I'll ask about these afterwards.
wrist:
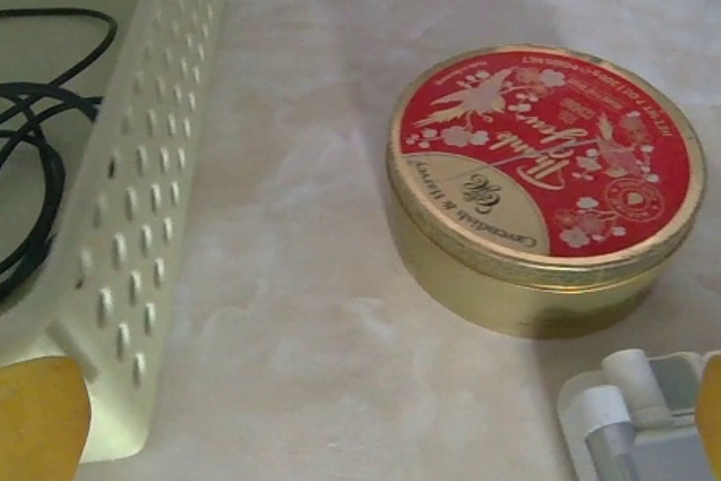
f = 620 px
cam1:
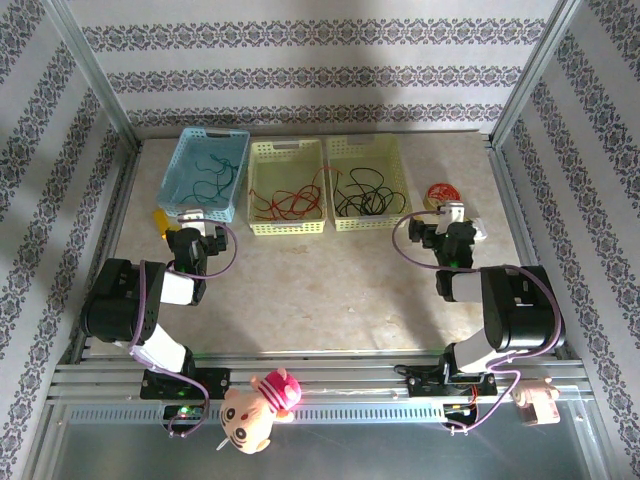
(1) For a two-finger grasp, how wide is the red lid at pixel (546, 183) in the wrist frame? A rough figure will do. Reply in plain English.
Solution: The breadth of the red lid at pixel (546, 183) in the wrist frame is about 92 mm.
